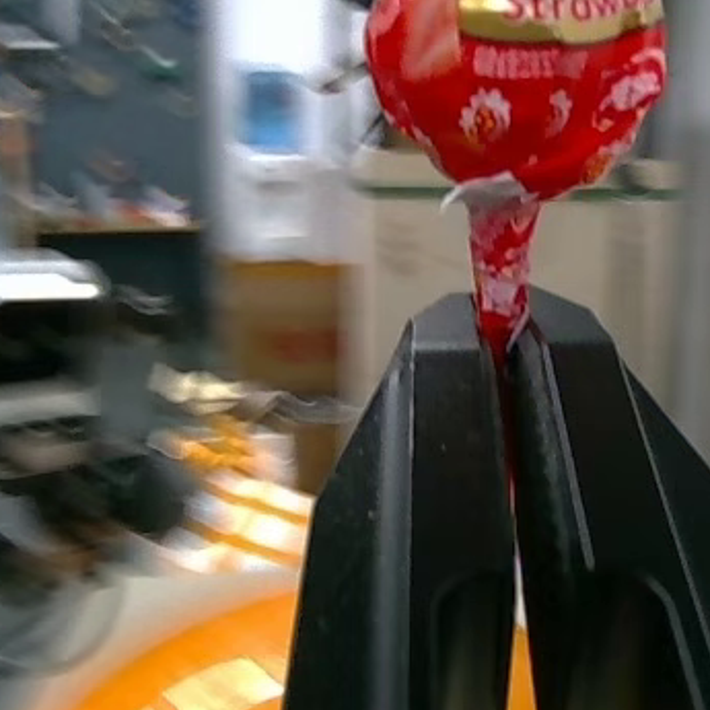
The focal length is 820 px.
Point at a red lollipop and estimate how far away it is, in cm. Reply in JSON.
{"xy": [515, 23], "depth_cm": 8.1}
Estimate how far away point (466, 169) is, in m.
0.08
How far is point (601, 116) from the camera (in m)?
0.08
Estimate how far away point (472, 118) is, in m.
0.08
